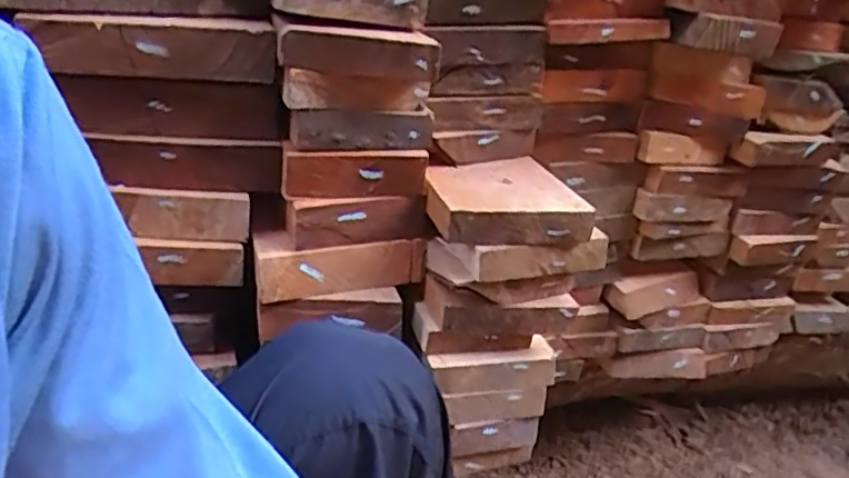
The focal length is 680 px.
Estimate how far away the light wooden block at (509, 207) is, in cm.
60.6
